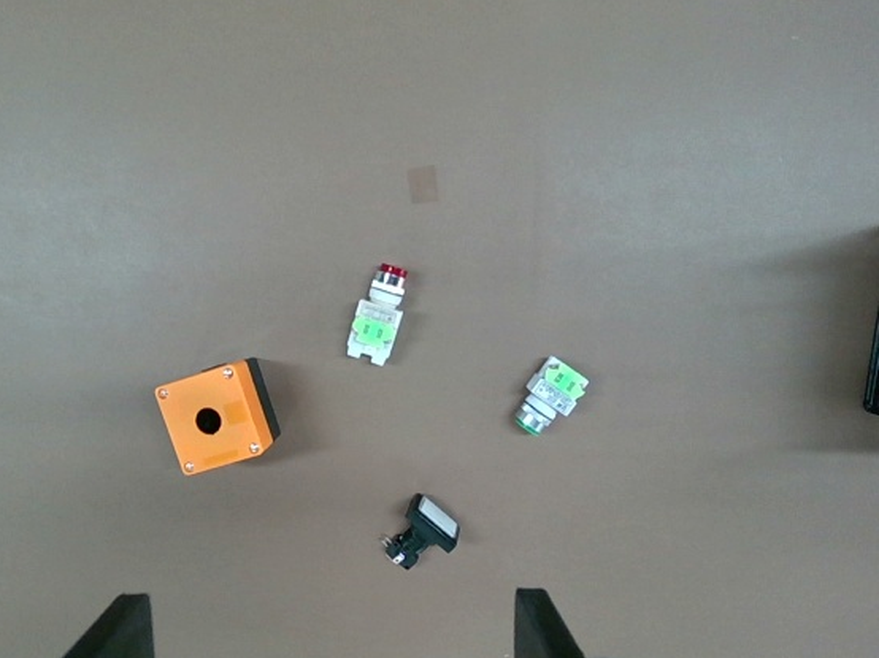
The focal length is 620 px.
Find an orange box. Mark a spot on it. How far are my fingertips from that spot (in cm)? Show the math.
Where the fingertips would meet: at (337, 605), depth: about 16.4 cm
Orange box: at (218, 413), depth: about 49.0 cm
Forward = object depth - fingertip depth = 49.0 - 16.4 = 32.6 cm
Right of the fingertips: about -11.6 cm
Down from the fingertips: about -3.0 cm
Distance = sqrt(forward^2 + right^2 + down^2) = sqrt(32.6^2 + (-11.6)^2 + (-3.0)^2) = 34.7 cm
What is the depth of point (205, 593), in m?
0.585
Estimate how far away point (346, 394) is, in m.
0.547
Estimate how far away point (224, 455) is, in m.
0.494
